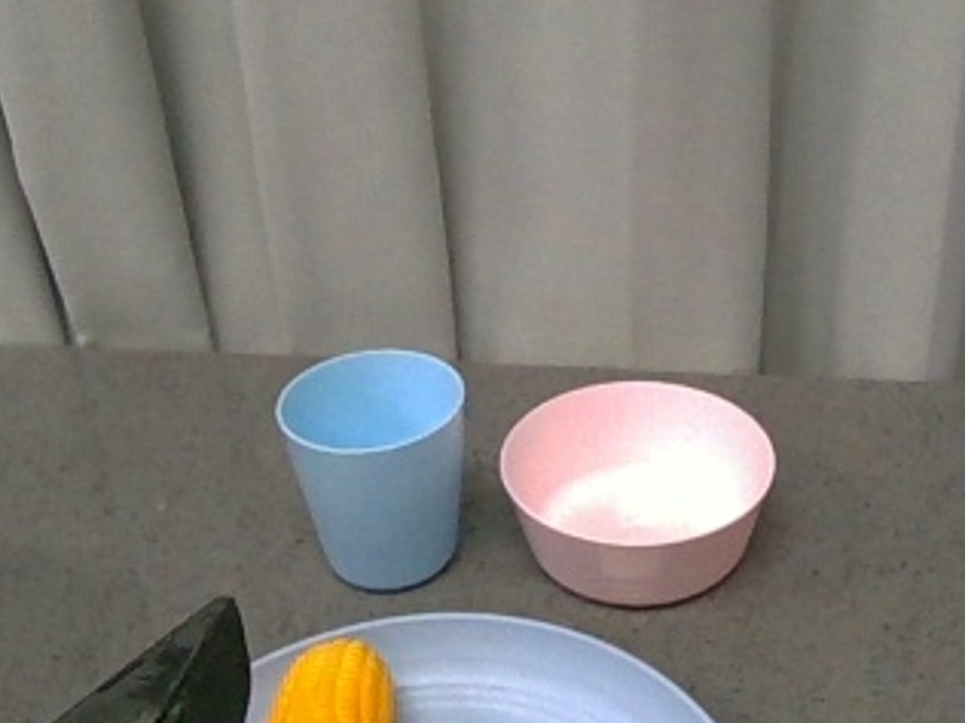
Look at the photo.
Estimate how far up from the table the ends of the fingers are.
The tips are 0.284 m up.
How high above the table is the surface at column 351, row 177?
It's 0.116 m up.
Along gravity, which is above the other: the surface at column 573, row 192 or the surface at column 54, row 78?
The surface at column 54, row 78 is higher.
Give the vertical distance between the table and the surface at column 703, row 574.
It's 0.018 m up.
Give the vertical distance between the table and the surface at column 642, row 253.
It's 0.075 m up.
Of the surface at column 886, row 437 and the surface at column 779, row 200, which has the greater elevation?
The surface at column 779, row 200 is higher.
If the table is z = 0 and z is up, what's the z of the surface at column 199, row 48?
It's 0.179 m up.
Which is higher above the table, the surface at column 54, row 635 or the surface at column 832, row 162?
The surface at column 832, row 162 is higher.
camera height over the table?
The camera is at 0.354 m.
